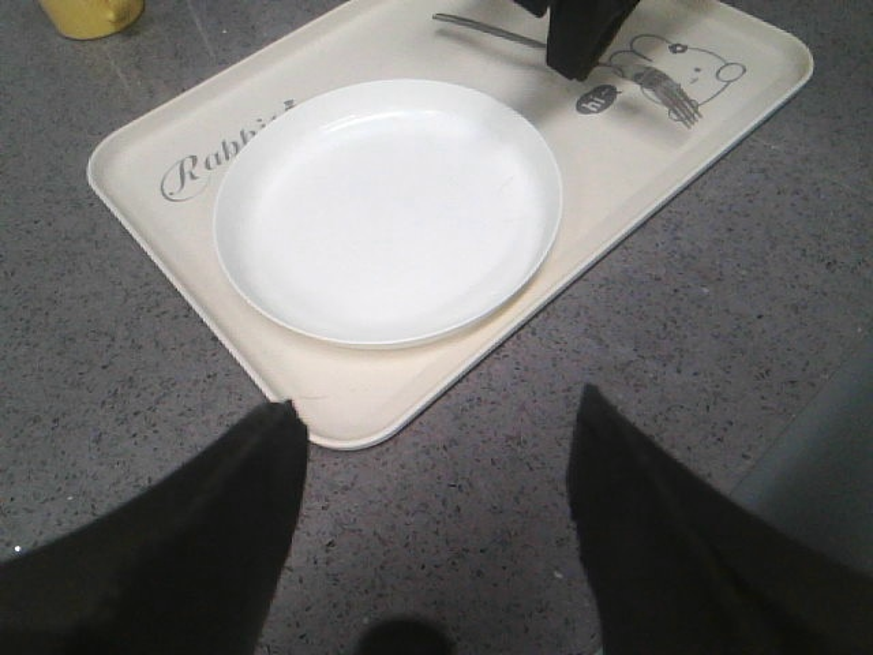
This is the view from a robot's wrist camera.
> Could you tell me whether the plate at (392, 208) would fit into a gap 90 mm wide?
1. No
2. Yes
1
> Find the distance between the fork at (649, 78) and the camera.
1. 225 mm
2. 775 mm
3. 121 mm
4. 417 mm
4
